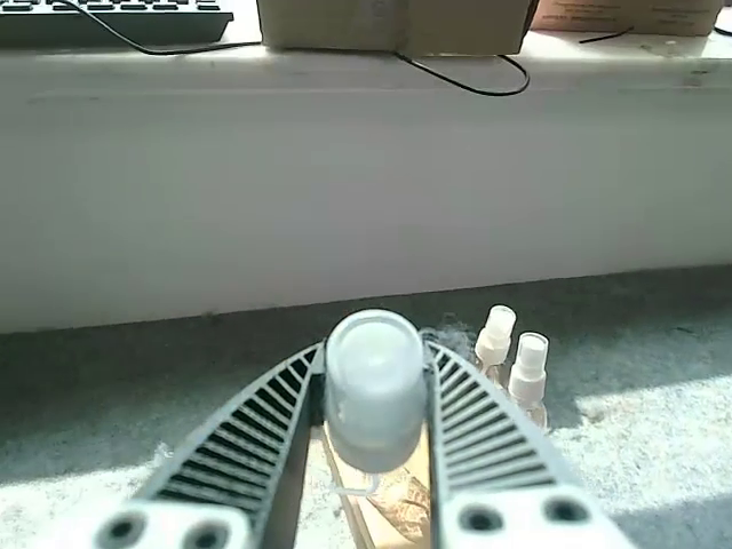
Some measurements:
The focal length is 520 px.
The vector from the point at (713,97) to the cardboard box @ (353,515) has a length of 47.6 cm.
The vector from the point at (549,220) to the point at (181,432) has a length of 40.3 cm.
The vector from the point at (60,491) to the point at (477,273) has a length of 42.6 cm.
